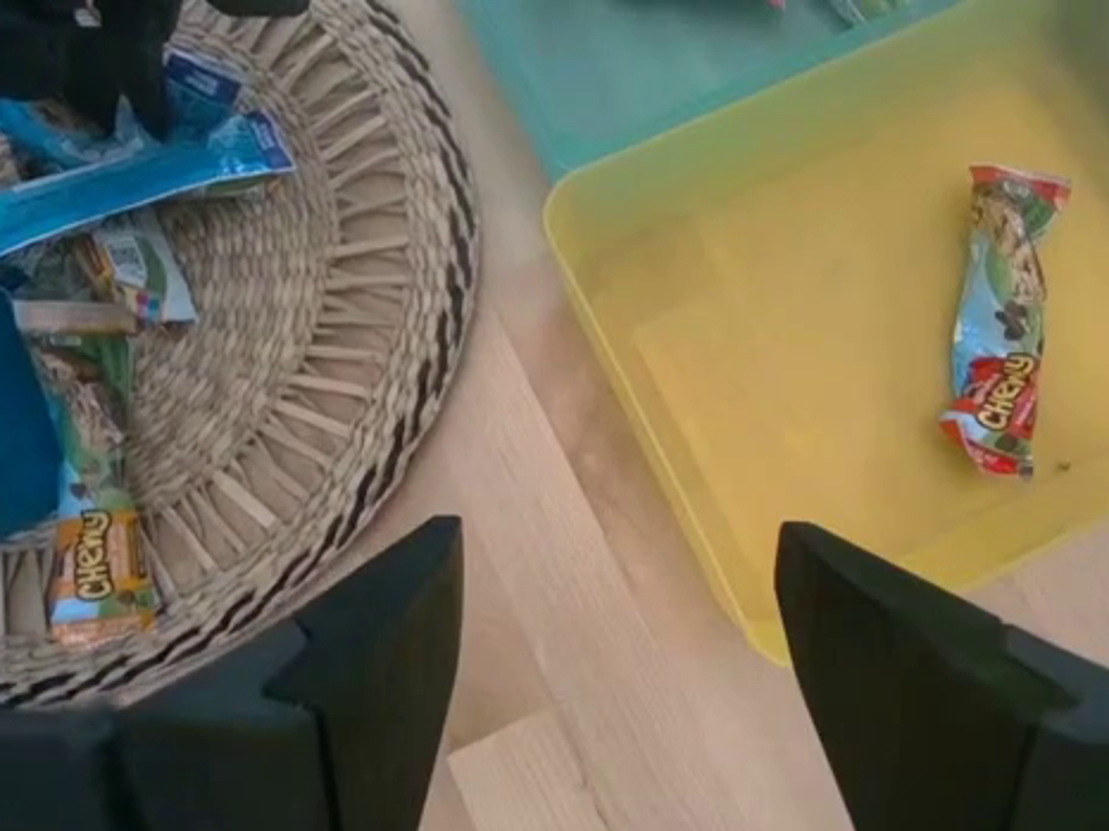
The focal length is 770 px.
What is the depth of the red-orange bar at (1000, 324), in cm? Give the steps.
Physical span ~ 12.3 cm
Edges: (982, 469), (1020, 171)
Span in pixels = sqrt((1020 - 982)**2 + (469 - 171)**2) = 300 px
Distance from the camera = focal length * physical span / span in pixels = 770 * 12.3 / 300 = 31.6 cm
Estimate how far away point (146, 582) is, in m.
0.295
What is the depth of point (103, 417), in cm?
29.9
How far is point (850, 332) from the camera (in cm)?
32.5
